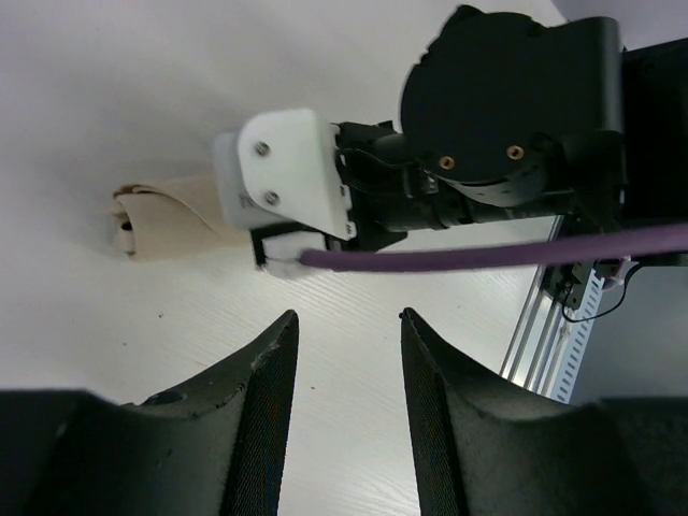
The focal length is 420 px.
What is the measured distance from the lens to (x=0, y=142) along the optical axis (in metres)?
0.26

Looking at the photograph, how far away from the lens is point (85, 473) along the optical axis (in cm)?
3.7

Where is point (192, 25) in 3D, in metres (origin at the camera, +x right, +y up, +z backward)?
(-0.119, 0.178, -0.316)

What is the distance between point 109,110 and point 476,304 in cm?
38.2

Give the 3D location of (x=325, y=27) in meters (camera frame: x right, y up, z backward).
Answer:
(-0.022, 0.208, -0.374)

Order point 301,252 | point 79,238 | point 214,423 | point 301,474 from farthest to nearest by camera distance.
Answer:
point 301,474 → point 79,238 → point 301,252 → point 214,423

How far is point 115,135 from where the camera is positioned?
289 millimetres

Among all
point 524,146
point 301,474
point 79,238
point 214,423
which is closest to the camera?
point 214,423

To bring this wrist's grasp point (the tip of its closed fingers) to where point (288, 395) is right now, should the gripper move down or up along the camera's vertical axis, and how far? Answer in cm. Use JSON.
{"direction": "down", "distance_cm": 2.1}

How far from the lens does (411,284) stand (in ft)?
1.36

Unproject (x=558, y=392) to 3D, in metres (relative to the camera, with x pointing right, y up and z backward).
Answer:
(0.262, -0.167, -0.525)

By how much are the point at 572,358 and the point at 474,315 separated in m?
0.18

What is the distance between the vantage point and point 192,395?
73 millimetres

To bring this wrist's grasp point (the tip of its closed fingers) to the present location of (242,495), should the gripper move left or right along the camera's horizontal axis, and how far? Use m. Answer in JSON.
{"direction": "left", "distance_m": 0.018}

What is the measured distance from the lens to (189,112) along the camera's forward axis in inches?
12.35

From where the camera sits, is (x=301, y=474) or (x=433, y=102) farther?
(x=301, y=474)

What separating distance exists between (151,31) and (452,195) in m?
0.25

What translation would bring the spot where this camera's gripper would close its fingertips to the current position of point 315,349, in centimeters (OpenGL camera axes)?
(-2.8, -5.9, -21.3)

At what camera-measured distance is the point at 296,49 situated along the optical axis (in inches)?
14.13

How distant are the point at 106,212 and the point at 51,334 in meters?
0.09

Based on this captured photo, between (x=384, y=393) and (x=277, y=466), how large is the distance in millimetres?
303

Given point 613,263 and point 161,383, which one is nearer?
point 161,383

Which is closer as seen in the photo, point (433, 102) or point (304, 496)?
point (433, 102)

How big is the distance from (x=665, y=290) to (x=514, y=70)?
71.7 cm

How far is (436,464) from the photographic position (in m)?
0.08

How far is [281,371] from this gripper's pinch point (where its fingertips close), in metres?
0.04

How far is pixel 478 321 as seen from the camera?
0.46 metres
